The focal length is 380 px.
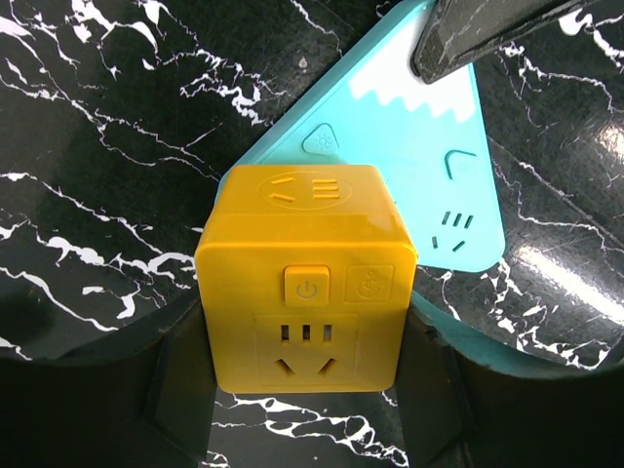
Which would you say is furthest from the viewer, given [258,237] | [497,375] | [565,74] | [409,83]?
[565,74]

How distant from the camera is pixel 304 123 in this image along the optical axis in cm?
16.0

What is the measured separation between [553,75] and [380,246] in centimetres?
18.9

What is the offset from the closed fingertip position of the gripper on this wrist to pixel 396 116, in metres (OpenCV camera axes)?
(0.037, -0.071, 0.012)

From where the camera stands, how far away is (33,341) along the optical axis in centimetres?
21.2

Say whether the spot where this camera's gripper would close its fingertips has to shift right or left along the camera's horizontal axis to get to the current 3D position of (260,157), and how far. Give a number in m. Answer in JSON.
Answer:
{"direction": "left", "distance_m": 0.021}

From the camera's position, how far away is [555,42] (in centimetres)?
20.7

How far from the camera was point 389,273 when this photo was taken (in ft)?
0.33

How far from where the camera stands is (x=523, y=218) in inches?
9.20

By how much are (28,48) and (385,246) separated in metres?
0.19

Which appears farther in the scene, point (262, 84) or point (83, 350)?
point (262, 84)

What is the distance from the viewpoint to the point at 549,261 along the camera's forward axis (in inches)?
9.64

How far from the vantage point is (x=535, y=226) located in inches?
9.31

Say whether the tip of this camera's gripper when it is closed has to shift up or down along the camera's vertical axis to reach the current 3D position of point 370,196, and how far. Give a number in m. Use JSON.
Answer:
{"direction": "up", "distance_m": 0.032}

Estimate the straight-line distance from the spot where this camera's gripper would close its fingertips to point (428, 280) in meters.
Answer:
0.11

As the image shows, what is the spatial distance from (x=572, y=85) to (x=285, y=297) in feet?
0.71

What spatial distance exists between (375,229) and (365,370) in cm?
4.7

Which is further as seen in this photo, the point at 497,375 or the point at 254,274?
the point at 254,274

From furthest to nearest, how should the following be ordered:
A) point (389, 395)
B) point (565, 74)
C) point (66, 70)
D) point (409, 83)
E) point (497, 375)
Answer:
point (389, 395), point (565, 74), point (66, 70), point (409, 83), point (497, 375)

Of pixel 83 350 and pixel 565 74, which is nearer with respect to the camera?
pixel 83 350

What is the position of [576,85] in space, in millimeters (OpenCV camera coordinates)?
(151, -87, 215)

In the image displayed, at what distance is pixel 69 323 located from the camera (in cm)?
21.2

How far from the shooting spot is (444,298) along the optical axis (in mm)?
241

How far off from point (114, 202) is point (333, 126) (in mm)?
122

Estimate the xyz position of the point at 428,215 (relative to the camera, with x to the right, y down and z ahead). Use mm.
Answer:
(56, -11, 185)

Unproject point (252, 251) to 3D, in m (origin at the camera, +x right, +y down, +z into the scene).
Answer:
(-0.016, 0.003, 0.096)

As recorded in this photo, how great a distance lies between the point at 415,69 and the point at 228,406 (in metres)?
0.22
